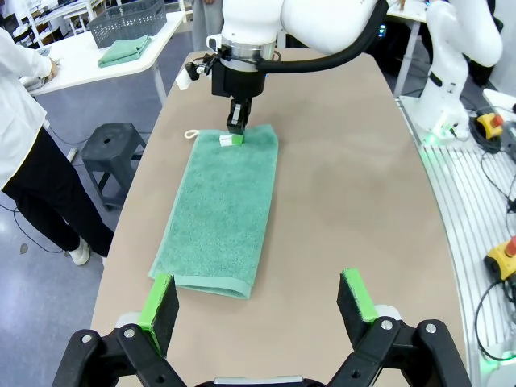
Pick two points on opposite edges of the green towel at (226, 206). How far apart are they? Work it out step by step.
True size ≈ 17.2 cm
Edge pixels: (176, 195), (268, 215)
Apparent size = sqrt((268 - 176)^2 + (215 - 195)^2) = 94 px
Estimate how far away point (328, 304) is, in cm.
40.2
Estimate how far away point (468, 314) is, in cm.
48.6
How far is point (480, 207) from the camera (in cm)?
63.8
